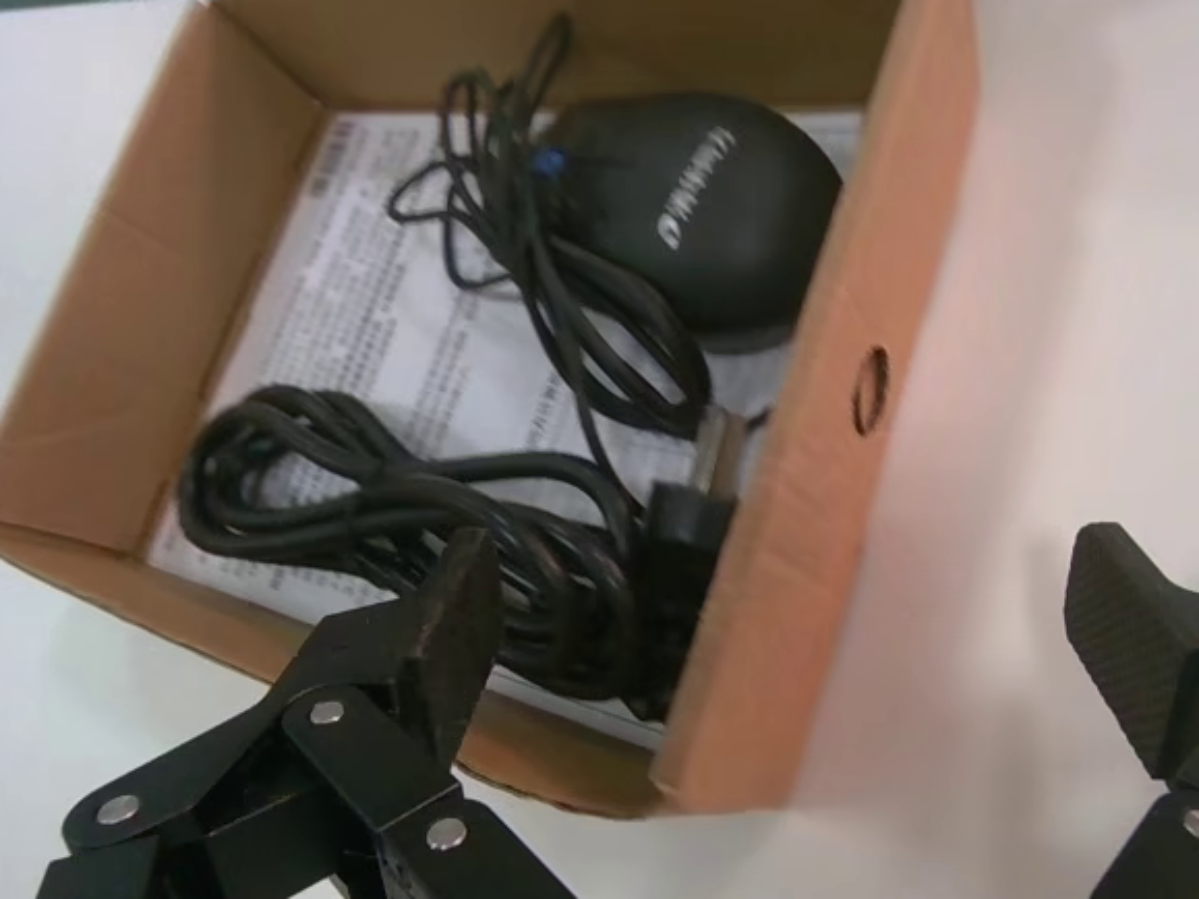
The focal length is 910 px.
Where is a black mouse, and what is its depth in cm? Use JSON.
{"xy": [694, 185], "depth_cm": 20.2}
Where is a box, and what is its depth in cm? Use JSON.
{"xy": [280, 56], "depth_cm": 28.8}
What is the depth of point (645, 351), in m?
0.221
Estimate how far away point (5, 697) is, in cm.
32.1
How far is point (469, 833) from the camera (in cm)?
8.0
